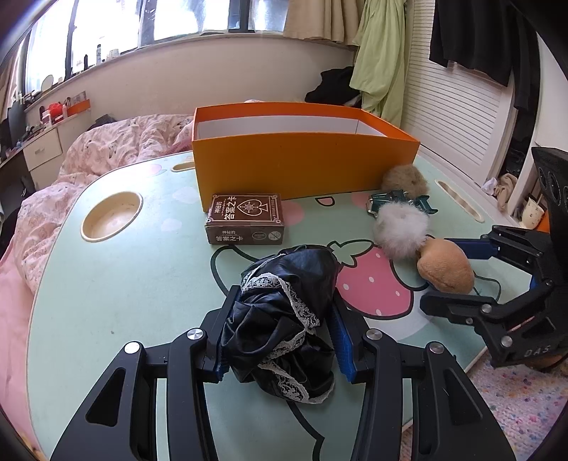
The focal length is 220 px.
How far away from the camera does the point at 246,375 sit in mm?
77

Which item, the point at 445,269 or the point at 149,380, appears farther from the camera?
the point at 445,269

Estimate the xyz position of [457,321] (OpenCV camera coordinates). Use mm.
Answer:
(105, 50, 94)

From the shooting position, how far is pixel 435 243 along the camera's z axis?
0.445 ft

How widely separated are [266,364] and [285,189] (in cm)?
14.8

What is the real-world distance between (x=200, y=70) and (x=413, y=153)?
136.0 cm

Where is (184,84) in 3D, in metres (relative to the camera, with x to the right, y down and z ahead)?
(-0.598, -0.942, 0.991)

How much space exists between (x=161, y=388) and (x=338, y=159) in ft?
0.698

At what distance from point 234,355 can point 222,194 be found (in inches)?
5.19

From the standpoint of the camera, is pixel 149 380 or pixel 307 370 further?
pixel 307 370

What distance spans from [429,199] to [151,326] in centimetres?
32.1

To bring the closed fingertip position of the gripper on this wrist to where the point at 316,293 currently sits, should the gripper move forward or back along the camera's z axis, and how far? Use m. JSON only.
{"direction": "back", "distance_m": 0.042}

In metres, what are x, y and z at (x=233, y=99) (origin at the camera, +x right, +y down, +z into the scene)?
(-0.313, -0.881, 1.152)

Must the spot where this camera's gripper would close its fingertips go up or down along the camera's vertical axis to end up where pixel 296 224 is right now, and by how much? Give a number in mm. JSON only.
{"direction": "up", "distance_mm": 47}

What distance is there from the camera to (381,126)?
249 millimetres

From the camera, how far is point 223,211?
15.3 cm

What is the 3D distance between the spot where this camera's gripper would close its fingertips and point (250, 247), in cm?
4.6

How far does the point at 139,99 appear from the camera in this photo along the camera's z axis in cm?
93.5

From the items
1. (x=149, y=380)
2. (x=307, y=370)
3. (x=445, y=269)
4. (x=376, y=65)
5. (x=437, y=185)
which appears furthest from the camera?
(x=376, y=65)

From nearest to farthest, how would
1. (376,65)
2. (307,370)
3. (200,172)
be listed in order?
(307,370)
(200,172)
(376,65)

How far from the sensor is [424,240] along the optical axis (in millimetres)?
143

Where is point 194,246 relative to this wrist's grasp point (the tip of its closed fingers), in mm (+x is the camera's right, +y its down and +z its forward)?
(-66, -29, 24)

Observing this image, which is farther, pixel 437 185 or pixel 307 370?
pixel 437 185

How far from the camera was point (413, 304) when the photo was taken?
0.429 ft

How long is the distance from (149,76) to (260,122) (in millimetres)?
1307

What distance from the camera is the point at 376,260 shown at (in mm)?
158

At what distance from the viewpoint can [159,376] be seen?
0.060 metres
